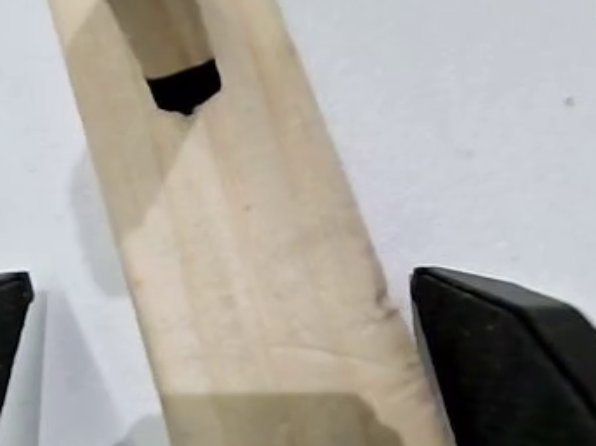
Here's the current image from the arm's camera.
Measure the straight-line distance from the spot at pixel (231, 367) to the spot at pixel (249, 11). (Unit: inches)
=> Estimated: 2.8 inches.
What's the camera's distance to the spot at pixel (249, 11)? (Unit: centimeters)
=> The spot at pixel (249, 11) sits about 11.0 centimeters away.
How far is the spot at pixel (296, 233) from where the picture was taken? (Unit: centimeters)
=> It's about 9.1 centimeters away.
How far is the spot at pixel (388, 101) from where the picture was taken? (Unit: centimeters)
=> 12.1 centimeters, roughly.
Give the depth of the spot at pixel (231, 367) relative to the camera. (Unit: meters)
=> Its depth is about 0.084 meters.
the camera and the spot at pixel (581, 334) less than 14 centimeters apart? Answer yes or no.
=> Yes.
